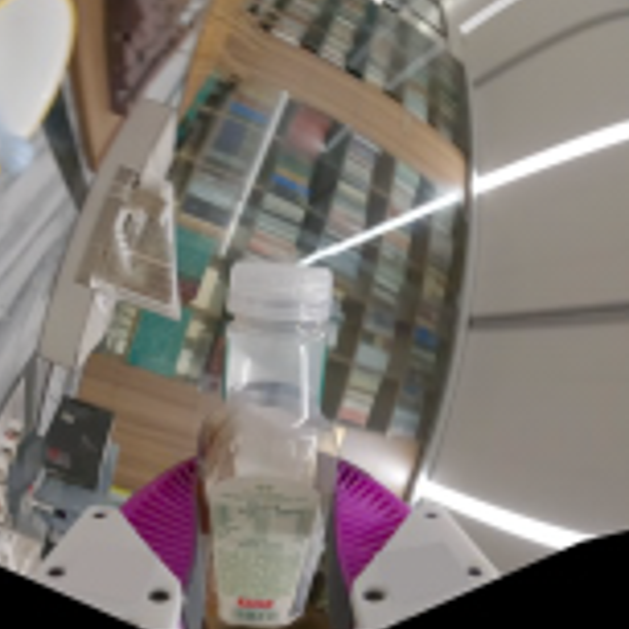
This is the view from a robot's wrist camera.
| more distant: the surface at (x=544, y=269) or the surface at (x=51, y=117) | the surface at (x=544, y=269) |
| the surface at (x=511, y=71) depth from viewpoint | 9.5 feet |
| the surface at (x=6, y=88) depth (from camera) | 0.3 feet |
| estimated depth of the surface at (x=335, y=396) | 8.0 feet |
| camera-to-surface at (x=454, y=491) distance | 8.2 feet |
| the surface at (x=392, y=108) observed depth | 9.6 feet |
